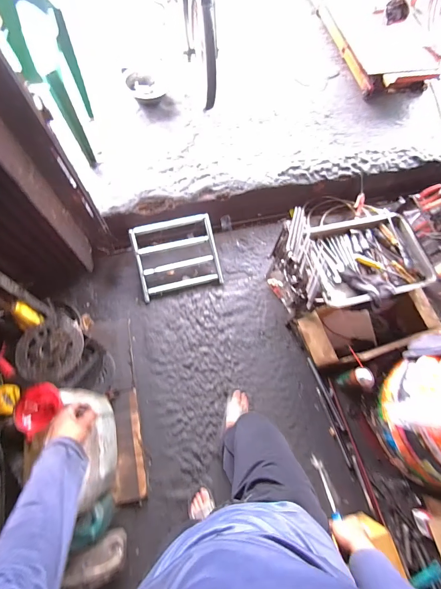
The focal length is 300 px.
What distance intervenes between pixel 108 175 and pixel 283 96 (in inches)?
47.60

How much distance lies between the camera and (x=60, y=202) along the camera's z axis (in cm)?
116.1

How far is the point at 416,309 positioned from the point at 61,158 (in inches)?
59.27

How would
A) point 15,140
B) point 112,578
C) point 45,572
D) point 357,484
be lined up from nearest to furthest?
point 45,572
point 15,140
point 112,578
point 357,484

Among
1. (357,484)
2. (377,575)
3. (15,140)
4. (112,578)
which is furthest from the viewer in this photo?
(357,484)

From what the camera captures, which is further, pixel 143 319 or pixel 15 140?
pixel 143 319

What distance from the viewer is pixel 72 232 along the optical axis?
1300mm

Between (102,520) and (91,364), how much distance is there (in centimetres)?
52.9

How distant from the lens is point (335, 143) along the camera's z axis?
1811 mm

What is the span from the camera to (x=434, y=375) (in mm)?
941

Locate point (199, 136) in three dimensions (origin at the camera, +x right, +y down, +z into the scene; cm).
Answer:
(-12.2, -92.3, 178.1)

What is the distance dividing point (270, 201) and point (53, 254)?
115.4 cm

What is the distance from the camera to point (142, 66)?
1857 millimetres

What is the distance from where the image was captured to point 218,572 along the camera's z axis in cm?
34.2

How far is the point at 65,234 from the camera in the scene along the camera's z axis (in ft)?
4.156

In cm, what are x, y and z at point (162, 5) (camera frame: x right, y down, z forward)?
(-34.6, -173.5, 182.6)

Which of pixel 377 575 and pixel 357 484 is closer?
pixel 377 575

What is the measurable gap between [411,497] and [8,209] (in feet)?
6.026

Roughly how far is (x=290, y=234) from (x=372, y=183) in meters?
0.938

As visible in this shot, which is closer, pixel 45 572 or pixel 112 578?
pixel 45 572

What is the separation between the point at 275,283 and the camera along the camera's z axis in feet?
5.260

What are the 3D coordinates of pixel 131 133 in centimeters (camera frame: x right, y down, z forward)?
(-51.7, -92.9, 176.4)

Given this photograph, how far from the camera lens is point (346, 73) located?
2014 millimetres
